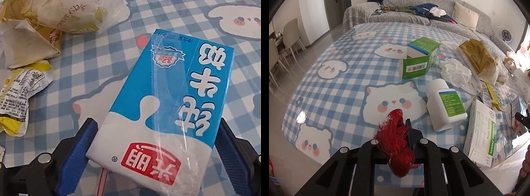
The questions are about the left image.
**What depth would a depth sensor at the camera report for the blue-and-white milk carton at 167,107?**
about 0.106 meters

**Determine whether the blue-and-white milk carton at 167,107 is narrower than 0.1 meters. Write 1 for yes and 0 for no.**
1

